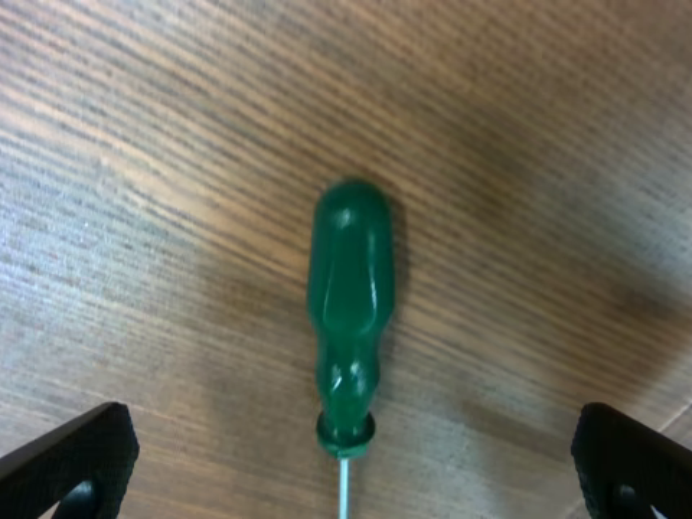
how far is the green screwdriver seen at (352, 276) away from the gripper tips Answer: Roughly 3.1 cm.
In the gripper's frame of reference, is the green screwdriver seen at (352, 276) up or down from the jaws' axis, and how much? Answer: Up 2.7 cm.
